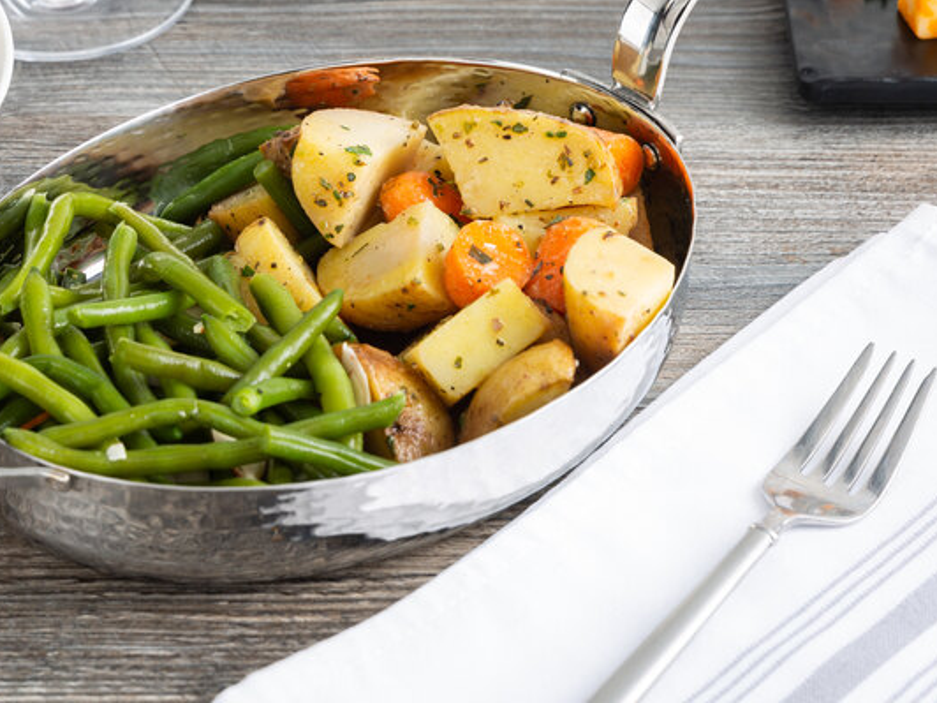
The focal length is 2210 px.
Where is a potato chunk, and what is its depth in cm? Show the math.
Pixel: (523, 161)
Endpoints: (439, 141), (620, 182)
Apparent size = √((620 - 439)² + (182 - 141)²) = 186 px
Physical size ≈ 4.9 cm
Distance from the camera = focal length · physical size / apparent size = 2210 · 4.9 / 186 = 58.2 cm
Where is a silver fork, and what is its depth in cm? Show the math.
Pixel: (791, 506)
Endpoints: (612, 700), (932, 372)
Apparent size = √((932 - 612)² + (700 - 372)²) = 458 px
Physical size ≈ 11.2 cm
Distance from the camera = focal length · physical size / apparent size = 2210 · 11.2 / 458 = 54.0 cm
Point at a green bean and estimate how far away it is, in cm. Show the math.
Pixel: (140, 457)
Endpoints: (6, 441), (261, 458)
Apparent size = √((261 - 6)² + (458 - 441)²) = 256 px
Physical size ≈ 5.8 cm
Distance from the camera = focal length · physical size / apparent size = 2210 · 5.8 / 256 = 50.1 cm
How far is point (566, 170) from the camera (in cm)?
58.2
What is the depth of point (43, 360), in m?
0.530
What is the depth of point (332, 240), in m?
0.582
